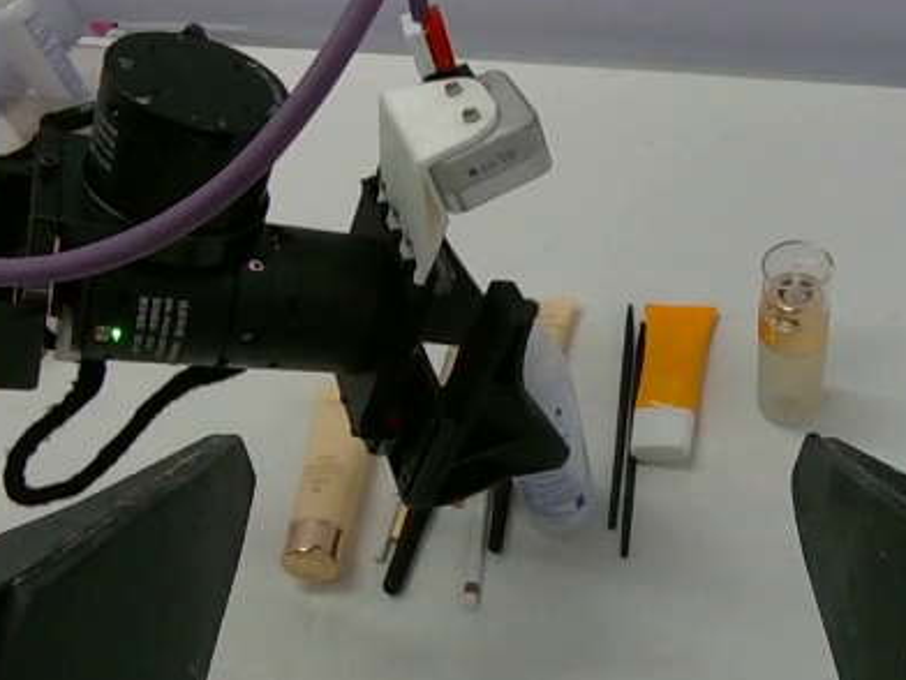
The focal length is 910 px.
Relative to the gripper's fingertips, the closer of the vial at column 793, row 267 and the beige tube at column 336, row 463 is the vial.
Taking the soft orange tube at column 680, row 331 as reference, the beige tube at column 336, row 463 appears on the left side in the photo.
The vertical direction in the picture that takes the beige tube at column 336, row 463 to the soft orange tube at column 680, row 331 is up.
